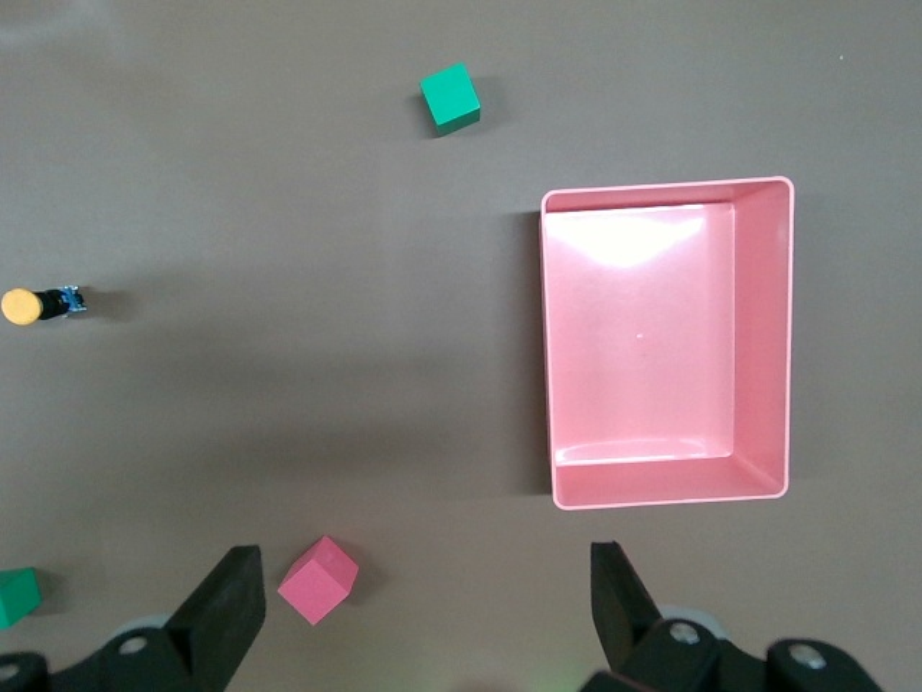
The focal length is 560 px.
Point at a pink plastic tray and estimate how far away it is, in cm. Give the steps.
Position in the image: (667, 280)
Edge pixels: (547, 348), (790, 338)
Size in pixels = √((790 - 547)² + (348 - 338)²) = 243 px
True size ≈ 25.0 cm
Depth = focal length · true size / size in pixels = 560 · 25.0 / 243 = 57.6 cm
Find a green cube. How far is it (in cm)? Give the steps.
Position in the image: (450, 94)
Edge pixels: (429, 107), (475, 90)
Size in pixels = √((475 - 429)² + (107 - 90)²) = 49 px
True size ≈ 5.0 cm
Depth = focal length · true size / size in pixels = 560 · 5.0 / 49 = 57.1 cm
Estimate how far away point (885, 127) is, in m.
0.610
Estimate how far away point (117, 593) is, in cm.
70.5
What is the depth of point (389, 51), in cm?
60.7
